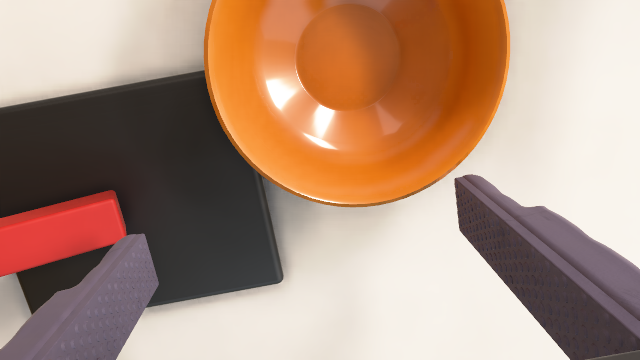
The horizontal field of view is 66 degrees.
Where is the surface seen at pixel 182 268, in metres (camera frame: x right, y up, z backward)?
(-0.074, -0.048, -0.266)

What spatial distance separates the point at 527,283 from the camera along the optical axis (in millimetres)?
142

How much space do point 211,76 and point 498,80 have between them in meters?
0.117

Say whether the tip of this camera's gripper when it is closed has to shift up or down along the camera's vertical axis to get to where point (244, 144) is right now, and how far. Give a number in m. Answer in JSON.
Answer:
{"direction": "up", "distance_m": 0.036}

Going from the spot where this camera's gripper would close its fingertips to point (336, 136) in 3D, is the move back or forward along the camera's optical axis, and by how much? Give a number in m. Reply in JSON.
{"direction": "forward", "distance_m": 0.038}

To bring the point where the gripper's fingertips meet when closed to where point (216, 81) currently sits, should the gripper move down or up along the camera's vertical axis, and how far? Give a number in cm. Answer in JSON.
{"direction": "up", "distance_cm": 6.1}

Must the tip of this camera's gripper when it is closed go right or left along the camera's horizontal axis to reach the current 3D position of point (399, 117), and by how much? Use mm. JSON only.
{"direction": "right", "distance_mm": 46}

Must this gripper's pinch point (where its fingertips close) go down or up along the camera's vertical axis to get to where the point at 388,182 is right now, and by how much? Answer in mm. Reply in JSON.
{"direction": "up", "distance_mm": 20}

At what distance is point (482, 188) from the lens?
184 millimetres

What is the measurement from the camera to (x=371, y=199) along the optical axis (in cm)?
21.5

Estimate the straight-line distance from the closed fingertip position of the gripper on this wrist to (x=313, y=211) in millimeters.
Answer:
62

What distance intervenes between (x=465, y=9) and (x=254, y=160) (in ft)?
0.367

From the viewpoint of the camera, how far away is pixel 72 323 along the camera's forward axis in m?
0.139

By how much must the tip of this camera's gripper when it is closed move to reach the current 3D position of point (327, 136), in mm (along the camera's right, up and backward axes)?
(10, 43, -37)

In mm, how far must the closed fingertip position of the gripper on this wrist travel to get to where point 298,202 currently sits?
61

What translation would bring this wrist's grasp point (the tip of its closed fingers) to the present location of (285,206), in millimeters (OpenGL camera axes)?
(-12, 7, -60)

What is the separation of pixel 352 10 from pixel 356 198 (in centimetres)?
9.1

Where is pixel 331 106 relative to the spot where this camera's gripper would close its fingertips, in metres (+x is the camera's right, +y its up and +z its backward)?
(0.012, 0.058, -0.040)

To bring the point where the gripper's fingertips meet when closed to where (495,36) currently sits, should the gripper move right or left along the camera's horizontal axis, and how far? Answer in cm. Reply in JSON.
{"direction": "right", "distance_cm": 7.8}

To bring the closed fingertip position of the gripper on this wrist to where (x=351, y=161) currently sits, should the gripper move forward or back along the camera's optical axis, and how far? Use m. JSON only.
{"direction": "forward", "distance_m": 0.034}
